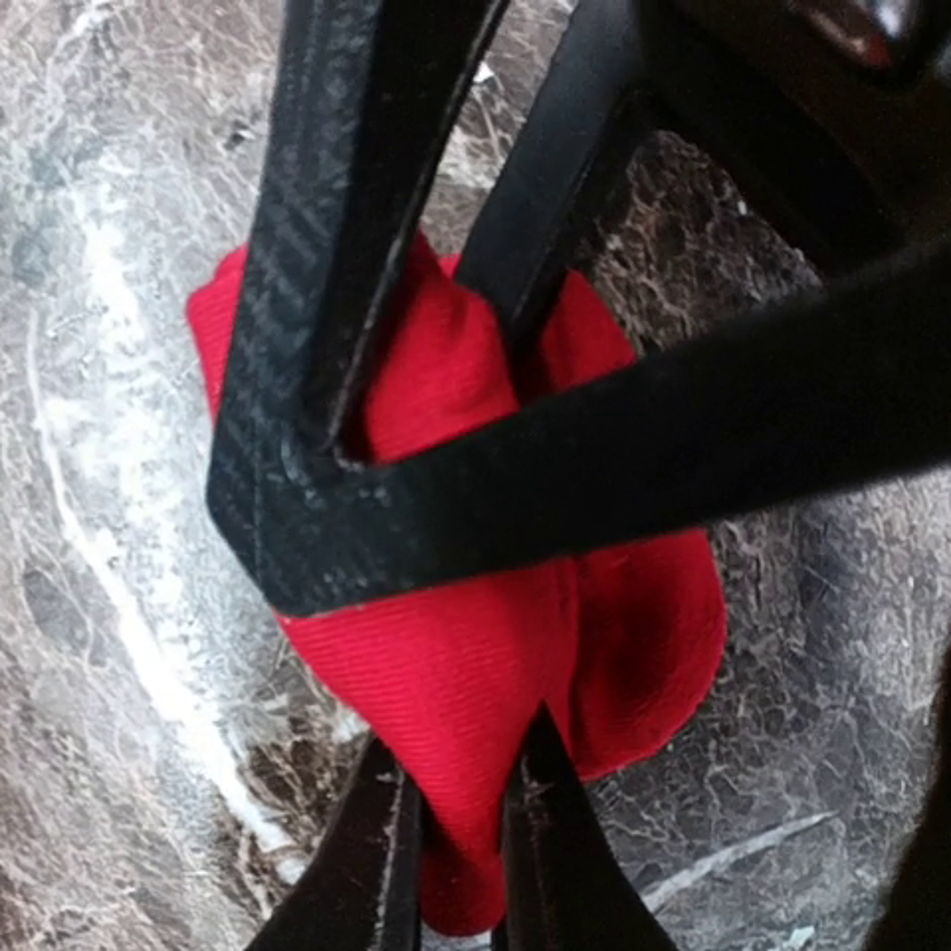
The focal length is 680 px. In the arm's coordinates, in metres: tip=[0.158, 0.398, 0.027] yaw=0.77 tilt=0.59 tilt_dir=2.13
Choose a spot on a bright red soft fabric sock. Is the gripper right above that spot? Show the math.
Bright red soft fabric sock: pixel (609, 634)
Spot straight below the gripper: (454, 719)
Offset right in the image ≈ 0.023 m
Offset up in the image ≈ 0.008 m
Image right, in the arm's axes = (cos(yaw), sin(yaw)) = (cos(0.77), sin(0.77)) = (0.718, 0.696)
Image up, in the arm's axes = (-sin(yaw), cos(yaw)) = (-0.696, 0.718)
Move = offset right * image right + offset up * image up = 0.023 * (0.718, 0.696) + 0.008 * (-0.696, 0.718) = (0.011, 0.022) m
Goal = tip + move = (0.158, 0.398) + (0.011, 0.022) = (0.169, 0.420) m
Distance to move = sqrt(0.011^2 + 0.022^2) = 0.025 m
Lined up (within 0.02 m)? 0.025 >= 0.02, so no
